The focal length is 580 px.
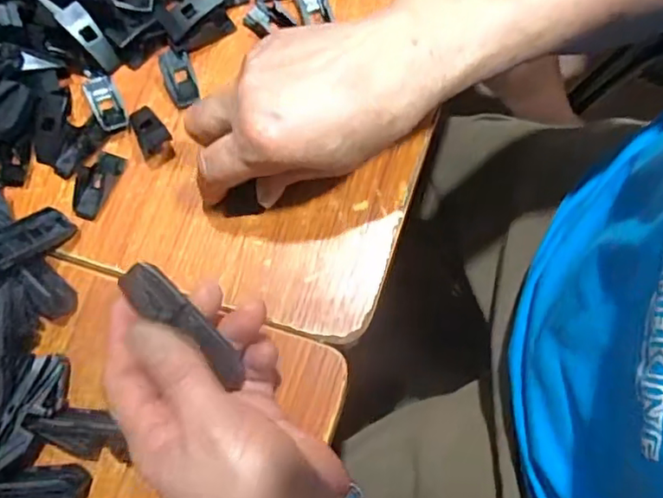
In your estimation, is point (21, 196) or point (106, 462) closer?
point (106, 462)

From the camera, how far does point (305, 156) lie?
0.903ft

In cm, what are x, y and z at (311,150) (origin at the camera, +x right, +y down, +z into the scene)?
(-0.9, -4.6, 27.4)

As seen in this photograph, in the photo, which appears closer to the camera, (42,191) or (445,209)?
(42,191)

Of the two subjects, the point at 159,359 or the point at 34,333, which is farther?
the point at 34,333

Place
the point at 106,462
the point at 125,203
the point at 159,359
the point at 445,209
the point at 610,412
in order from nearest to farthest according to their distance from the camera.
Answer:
the point at 159,359, the point at 610,412, the point at 106,462, the point at 125,203, the point at 445,209

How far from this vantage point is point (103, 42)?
1.224 feet

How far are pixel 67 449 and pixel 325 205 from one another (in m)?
0.198

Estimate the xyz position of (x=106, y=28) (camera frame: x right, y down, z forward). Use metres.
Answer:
(-0.139, -0.136, 0.373)

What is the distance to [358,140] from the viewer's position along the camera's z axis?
27.5 cm

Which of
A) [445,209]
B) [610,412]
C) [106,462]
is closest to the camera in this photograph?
[610,412]

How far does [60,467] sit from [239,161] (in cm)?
19.5

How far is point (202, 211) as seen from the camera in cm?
35.1

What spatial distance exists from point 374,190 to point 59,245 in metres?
0.187

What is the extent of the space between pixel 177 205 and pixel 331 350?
0.128 meters

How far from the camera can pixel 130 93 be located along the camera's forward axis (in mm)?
379

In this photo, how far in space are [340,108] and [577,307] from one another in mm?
182

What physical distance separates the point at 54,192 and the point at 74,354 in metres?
0.100

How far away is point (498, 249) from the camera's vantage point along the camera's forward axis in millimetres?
465

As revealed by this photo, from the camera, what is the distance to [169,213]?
35.3 cm

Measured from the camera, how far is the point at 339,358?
0.325m

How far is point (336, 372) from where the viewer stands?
0.324 m

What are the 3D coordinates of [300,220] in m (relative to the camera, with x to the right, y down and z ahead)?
(-0.018, -0.017, 0.346)
